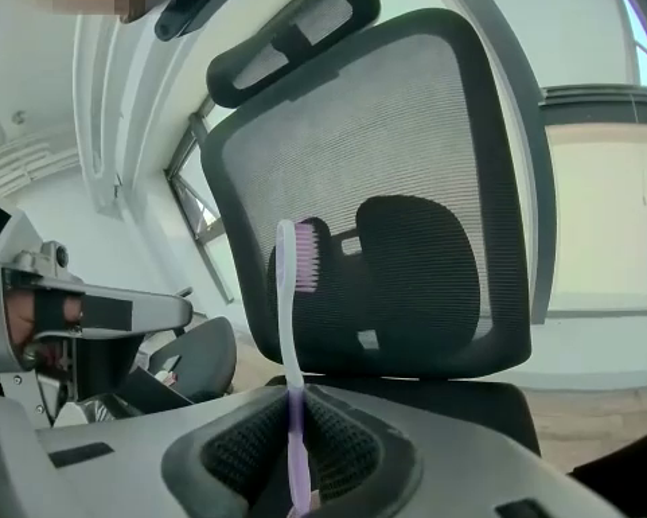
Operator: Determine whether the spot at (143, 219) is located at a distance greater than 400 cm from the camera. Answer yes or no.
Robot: no
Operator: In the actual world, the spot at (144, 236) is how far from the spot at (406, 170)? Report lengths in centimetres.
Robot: 296.8 cm
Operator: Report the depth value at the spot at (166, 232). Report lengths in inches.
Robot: 69.6 in
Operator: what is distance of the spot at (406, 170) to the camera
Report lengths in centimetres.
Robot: 24.3 cm
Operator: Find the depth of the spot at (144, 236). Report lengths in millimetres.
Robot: 2027 mm
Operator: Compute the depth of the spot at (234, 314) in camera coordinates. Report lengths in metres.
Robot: 1.952 m
